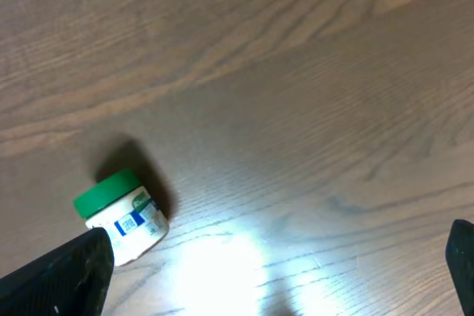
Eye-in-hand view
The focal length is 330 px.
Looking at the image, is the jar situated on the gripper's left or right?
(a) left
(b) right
(a)
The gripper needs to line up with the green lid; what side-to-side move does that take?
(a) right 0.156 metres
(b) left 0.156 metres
(b)
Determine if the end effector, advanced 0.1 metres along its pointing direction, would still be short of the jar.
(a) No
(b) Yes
(b)
